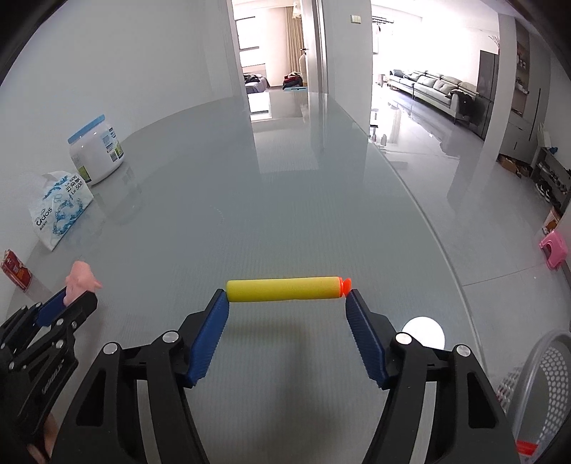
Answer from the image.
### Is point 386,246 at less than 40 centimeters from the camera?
yes

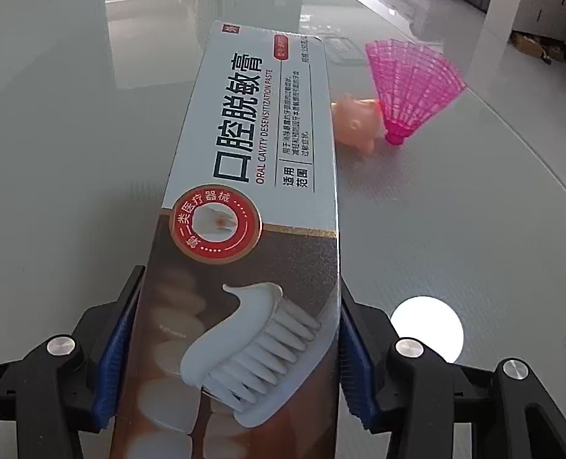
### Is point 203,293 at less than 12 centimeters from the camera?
yes

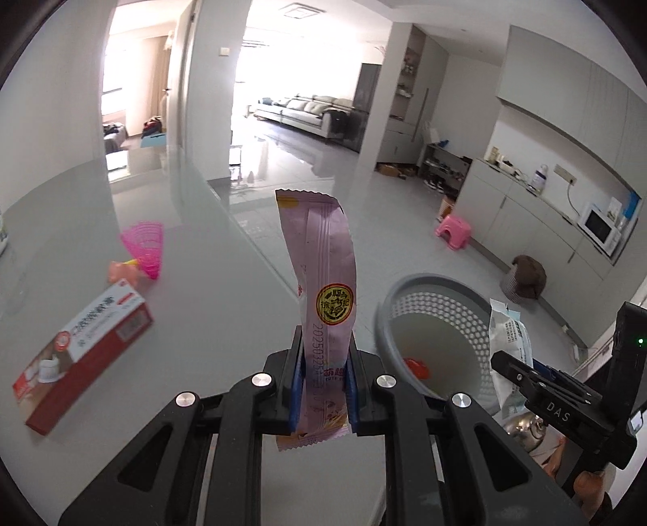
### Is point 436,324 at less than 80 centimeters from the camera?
yes

